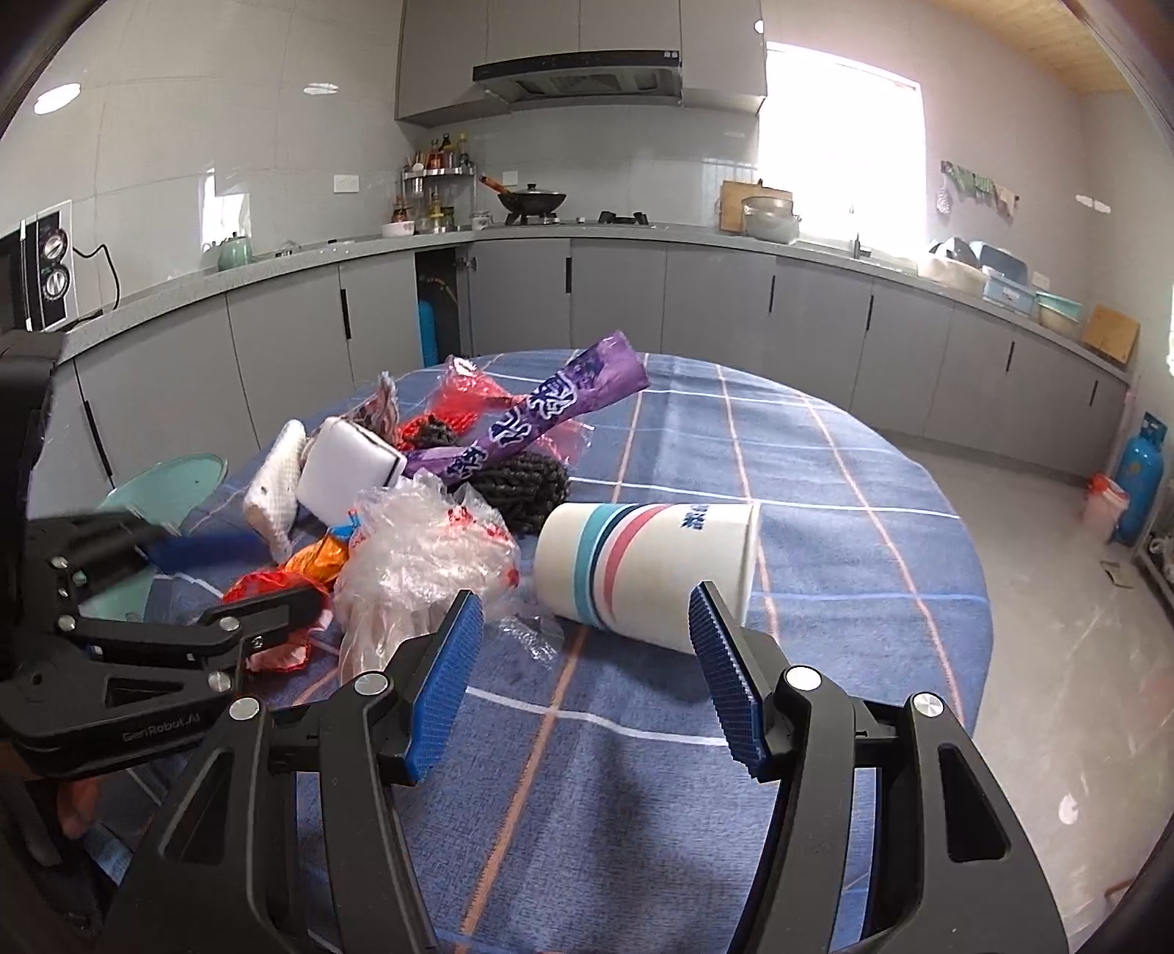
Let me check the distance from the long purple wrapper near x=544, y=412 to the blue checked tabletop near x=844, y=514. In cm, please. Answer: 21 centimetres.
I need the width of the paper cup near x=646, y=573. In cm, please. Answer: 5 centimetres.
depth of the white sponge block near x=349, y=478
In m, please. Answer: 0.23 metres.
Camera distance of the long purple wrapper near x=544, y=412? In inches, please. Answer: 10 inches.
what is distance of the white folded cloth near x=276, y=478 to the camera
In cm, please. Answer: 22 centimetres.
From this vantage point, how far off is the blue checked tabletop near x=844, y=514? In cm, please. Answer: 27 centimetres.
